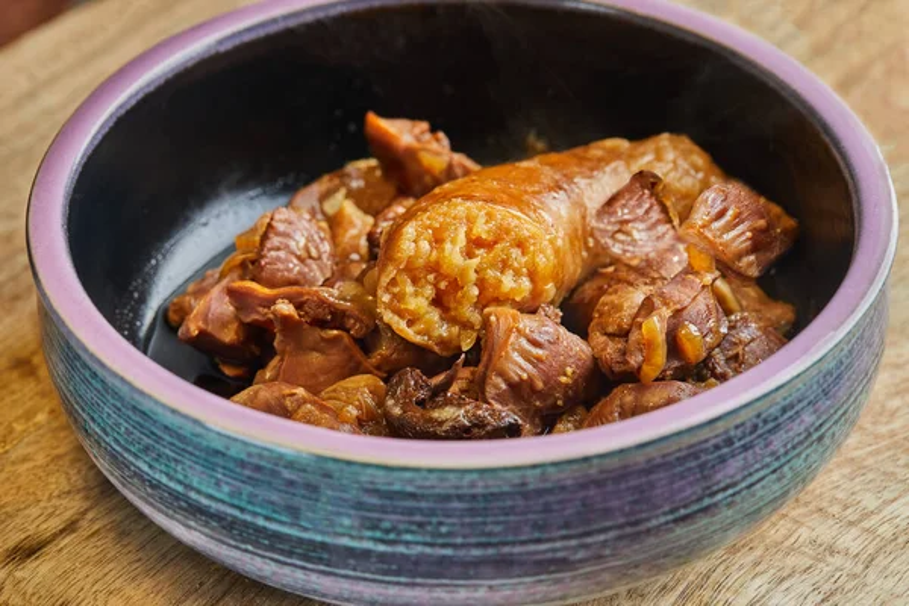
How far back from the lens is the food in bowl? 35.3 centimeters
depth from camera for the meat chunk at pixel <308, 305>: 36.4 centimeters
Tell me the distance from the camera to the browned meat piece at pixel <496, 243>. 35.4 centimeters
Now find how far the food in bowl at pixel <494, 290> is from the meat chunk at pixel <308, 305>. 4.1 centimeters
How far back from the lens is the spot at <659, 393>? 33.4 centimeters
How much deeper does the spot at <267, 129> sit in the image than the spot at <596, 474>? 14.5 centimeters
